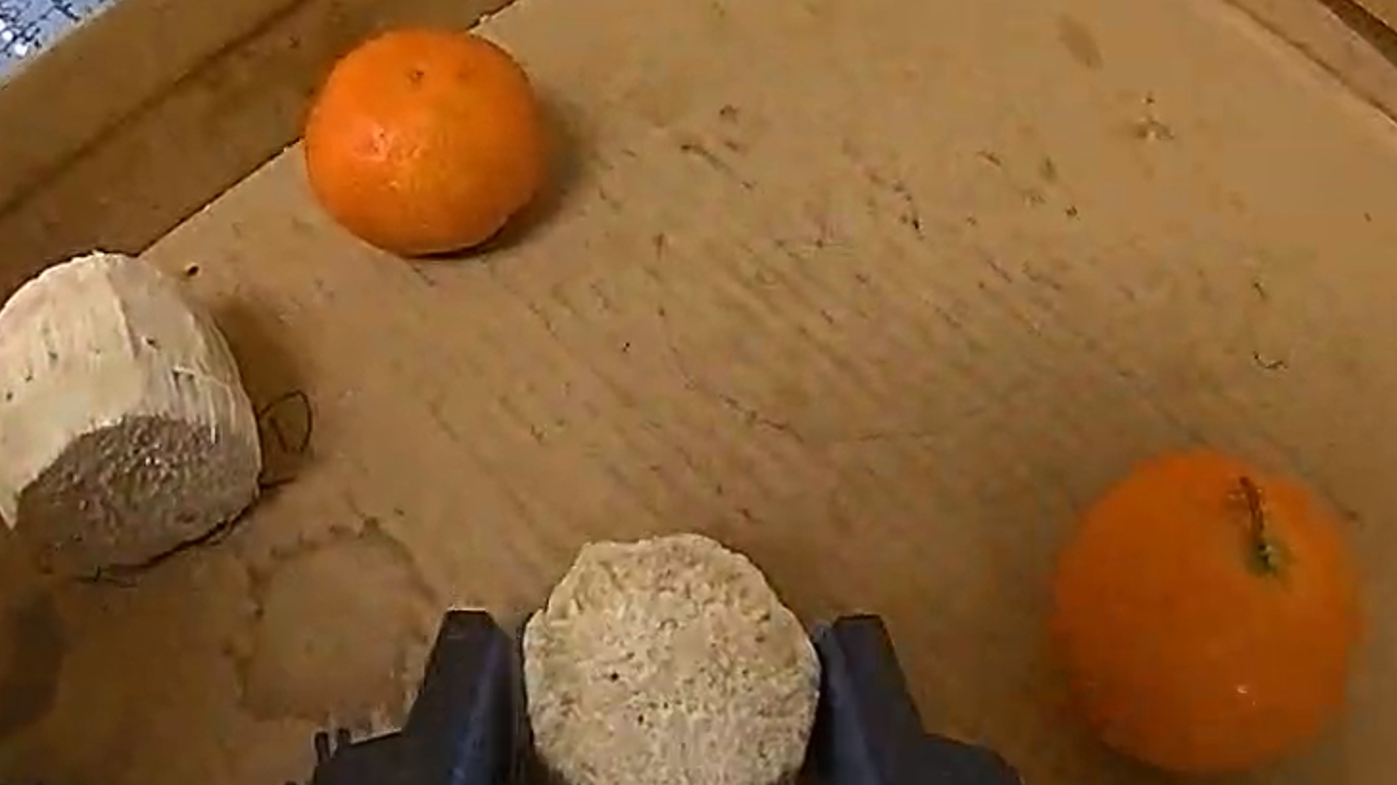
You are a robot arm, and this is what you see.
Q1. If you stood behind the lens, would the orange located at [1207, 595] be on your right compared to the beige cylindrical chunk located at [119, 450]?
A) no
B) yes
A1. B

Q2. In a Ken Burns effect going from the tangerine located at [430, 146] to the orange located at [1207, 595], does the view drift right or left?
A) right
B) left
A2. A

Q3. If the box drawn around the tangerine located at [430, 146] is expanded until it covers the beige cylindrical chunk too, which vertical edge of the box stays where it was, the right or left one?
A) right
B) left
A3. A

